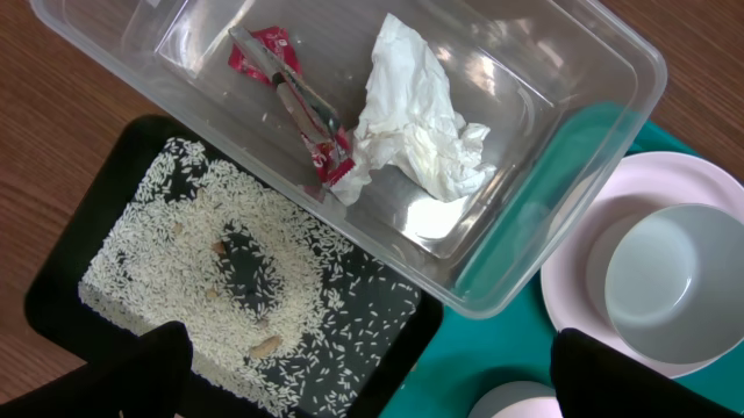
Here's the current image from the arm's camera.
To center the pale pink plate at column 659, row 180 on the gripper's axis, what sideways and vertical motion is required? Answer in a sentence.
To center the pale pink plate at column 659, row 180 on the tool axis, the gripper moves 23.5cm right and 4.1cm down.
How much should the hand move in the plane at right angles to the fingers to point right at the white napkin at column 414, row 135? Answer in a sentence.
The planar move that aligns the end effector with the white napkin is 2.9cm right and 0.3cm up.
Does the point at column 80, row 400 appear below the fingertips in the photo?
Yes.
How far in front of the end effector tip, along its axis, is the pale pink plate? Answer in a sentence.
Projected onto the approach axis, the distance from the fingertips to the pale pink plate comes to 21.7cm.
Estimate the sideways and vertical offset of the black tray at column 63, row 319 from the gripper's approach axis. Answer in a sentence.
The in-plane displacement from the gripper axis to the black tray at column 63, row 319 amounts to 25.9cm left and 14.7cm down.
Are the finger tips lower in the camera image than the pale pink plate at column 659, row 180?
Yes.
